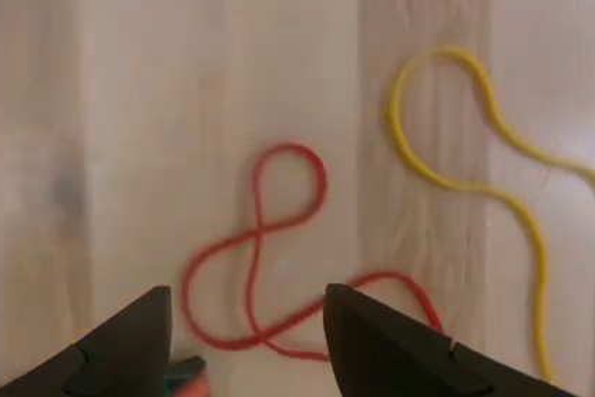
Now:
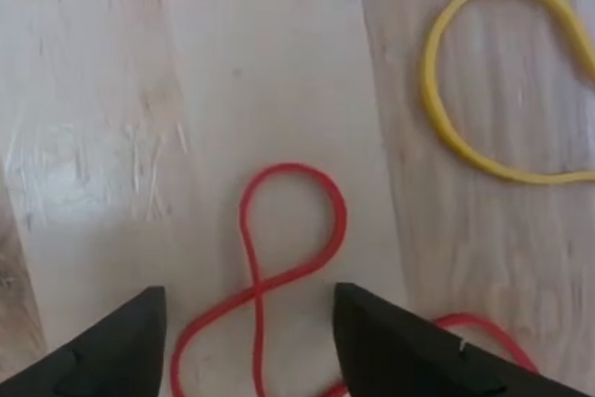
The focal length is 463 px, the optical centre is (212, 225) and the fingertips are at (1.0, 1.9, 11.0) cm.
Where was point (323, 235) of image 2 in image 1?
[309, 200]
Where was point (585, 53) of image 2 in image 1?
[492, 108]
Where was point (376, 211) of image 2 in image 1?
[347, 190]
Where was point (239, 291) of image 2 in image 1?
[244, 231]
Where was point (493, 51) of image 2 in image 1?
[436, 96]
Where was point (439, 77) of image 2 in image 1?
[401, 106]
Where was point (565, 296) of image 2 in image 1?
[461, 269]
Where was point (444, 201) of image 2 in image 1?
[392, 191]
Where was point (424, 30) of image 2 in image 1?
[396, 71]
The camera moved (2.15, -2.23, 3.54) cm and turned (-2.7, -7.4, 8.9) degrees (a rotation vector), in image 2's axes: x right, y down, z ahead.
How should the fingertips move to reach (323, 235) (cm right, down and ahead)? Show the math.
Same point in image 1: (309, 200)
Lens distortion: small
Corrected for the turn = (309, 200) rotated by (2.7, 7.4, -8.9) degrees = (367, 157)
Parallax in y = 157 − 235 = -78 px
Pixels from centre = 157 − 225 = -68 px
Depth = (focal length × move down − pixels from centre × move ahead) / parallax = (463 × (-2.23) − (-68) × 3.54) / (-78) = (-1032.49 − (-240.72)) / (-78) = -791.77 / (-78) = 10.2 cm
Right of the camera = (x − centre x) × depth / focal length = (323 − 212) × 10.2 / 463 = 2.4 cm
Down from the camera = (y − centre y) × depth / focal length = (235 − 225) × 10.2 / 463 = 0.2 cm
From the fingertips = (right, down, depth) − fingertips = (2.4, 0.2, 10.2) − (1.0, 1.9, 11.0) = (1.4, -1.7, -0.8) cm
Would closing now pinch that exact spot? no
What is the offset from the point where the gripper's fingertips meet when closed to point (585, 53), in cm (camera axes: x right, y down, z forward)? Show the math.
Same point in image 1: (492, 108)
Lens distortion: small
Corrected for the turn = (492, 108) rotated by (2.7, 7.4, -8.9) degrees = (560, 21)
Parallax in y = 21 − 53 = -32 px
Pixels from centre = 21 − 225 = -204 px
Depth = (focal length × move down − pixels from centre × move ahead) / parallax = (463 × (-2.23) − (-204) × 3.54) / (-32) = (-1032.49 − (-722.16)) / (-32) = -310.33 / (-32) = 9.7 cm
Right of the camera ≈ 8.0 cm
Down from the camera ≈ -3.6 cm
From the fingertips = (right, down, depth) − fingertips = (8.0, -3.6, 9.7) − (1.0, 1.9, 11.0) = (7.0, -5.5, -1.3) cm
Would closing now pinch that exact spot? no
